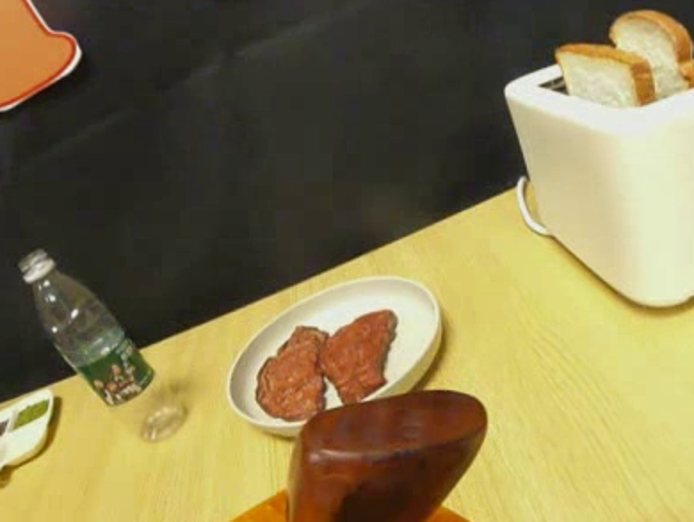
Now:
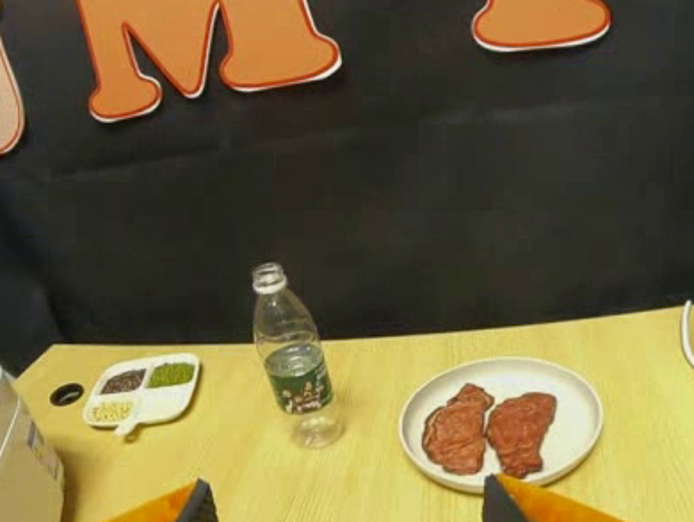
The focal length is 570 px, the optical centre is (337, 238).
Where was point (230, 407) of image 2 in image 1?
[85, 427]
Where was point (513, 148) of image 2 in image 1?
[270, 83]
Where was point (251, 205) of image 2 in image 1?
[52, 219]
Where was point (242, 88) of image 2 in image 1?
[2, 107]
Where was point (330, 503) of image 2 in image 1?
[182, 488]
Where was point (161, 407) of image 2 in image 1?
[21, 445]
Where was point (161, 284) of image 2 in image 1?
[2, 328]
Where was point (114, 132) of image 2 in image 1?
out of view
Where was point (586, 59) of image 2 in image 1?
out of view
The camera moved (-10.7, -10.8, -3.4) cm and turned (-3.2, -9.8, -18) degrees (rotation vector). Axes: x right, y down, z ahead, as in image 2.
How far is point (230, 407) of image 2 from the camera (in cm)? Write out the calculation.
Same point in image 1: (85, 427)
Lens distortion: too large to triangulate
Depth by eye ≈ 65.1 cm
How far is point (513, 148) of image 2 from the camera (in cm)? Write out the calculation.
Same point in image 1: (270, 83)
Lens distortion: too large to triangulate
Depth by eye ≈ 62.9 cm
